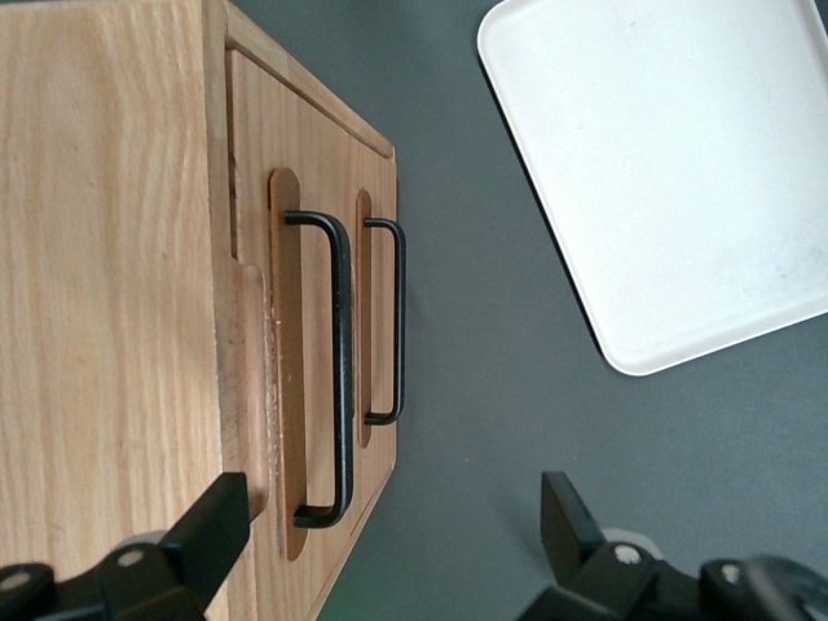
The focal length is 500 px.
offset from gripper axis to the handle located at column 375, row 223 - left 26 millimetres and up 91 millimetres
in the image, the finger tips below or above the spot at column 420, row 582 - above
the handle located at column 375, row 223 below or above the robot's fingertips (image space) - above
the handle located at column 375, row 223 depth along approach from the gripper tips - 252 millimetres
